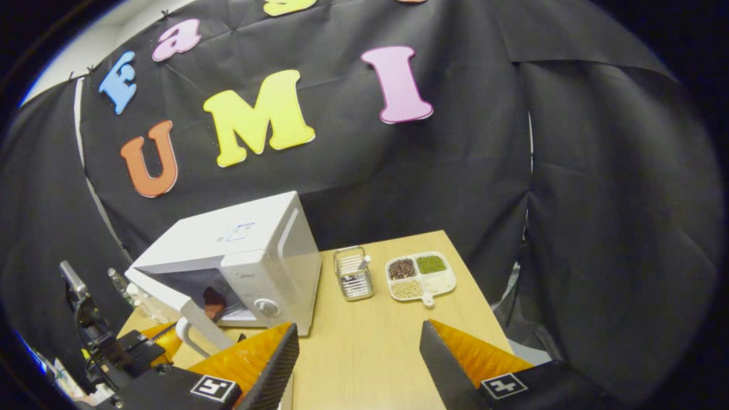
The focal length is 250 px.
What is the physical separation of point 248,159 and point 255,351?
2.650 ft

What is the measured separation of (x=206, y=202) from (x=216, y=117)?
372 millimetres

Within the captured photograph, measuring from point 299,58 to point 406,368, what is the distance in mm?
975

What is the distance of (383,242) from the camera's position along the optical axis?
780 mm

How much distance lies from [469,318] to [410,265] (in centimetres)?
23.3

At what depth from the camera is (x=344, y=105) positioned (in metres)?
0.711

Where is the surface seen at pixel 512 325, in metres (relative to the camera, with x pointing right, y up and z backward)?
(0.868, -0.739, -1.051)

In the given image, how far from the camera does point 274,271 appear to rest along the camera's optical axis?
0.380 metres

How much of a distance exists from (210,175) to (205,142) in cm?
14.0

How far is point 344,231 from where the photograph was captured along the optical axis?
87.1 centimetres

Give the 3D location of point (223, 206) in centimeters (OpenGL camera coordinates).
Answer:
(-53.4, 0.6, -82.4)

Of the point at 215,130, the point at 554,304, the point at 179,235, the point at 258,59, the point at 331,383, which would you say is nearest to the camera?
the point at 331,383

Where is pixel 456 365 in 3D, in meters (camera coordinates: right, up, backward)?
(0.041, -0.076, -0.078)

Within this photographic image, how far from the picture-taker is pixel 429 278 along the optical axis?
55.6 cm

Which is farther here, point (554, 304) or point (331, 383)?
point (554, 304)

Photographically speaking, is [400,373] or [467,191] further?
[467,191]

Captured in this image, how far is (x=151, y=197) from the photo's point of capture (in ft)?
2.450

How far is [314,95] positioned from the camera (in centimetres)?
70.1

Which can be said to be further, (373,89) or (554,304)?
(554,304)

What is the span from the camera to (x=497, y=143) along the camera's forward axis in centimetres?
74.1

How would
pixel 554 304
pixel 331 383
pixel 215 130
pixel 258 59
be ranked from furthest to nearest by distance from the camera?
pixel 554 304
pixel 215 130
pixel 258 59
pixel 331 383

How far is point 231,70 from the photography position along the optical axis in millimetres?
635

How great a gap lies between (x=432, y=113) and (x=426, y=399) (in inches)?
32.52
